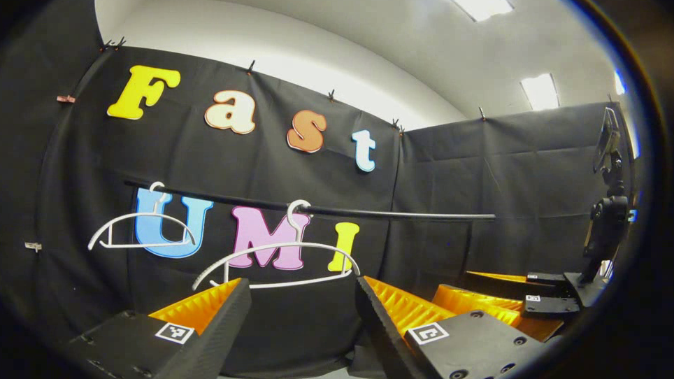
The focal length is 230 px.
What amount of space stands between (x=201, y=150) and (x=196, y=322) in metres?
0.880

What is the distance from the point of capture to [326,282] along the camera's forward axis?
982 millimetres

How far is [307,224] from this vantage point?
3.151 feet

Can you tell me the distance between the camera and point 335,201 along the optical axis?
1.074 metres

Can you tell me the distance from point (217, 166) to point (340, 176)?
59.1 centimetres

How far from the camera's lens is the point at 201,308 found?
9.5 cm

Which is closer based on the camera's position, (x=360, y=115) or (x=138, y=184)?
(x=138, y=184)

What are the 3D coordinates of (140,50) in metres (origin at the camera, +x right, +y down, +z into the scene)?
(-1.000, -0.832, 0.590)

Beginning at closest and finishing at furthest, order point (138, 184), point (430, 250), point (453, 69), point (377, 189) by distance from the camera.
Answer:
point (138, 184), point (430, 250), point (377, 189), point (453, 69)

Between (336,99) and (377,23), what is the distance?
1390 millimetres

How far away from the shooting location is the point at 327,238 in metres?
0.984

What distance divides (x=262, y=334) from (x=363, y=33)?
2883 mm

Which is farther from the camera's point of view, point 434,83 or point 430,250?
point 434,83

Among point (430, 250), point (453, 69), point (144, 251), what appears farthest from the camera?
point (453, 69)

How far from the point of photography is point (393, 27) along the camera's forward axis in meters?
1.634

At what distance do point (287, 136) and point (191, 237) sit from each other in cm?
66.7

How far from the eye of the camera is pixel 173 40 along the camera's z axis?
2.761ft

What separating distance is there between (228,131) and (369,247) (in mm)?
925

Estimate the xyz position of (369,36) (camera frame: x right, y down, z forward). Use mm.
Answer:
(428, -1818, 1839)

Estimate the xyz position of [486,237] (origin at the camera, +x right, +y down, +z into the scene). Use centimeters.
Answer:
(65.9, 24.3, 79.7)

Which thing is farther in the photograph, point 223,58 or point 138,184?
point 223,58

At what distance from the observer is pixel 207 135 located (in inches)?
31.31

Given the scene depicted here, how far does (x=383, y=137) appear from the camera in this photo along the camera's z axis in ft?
4.461
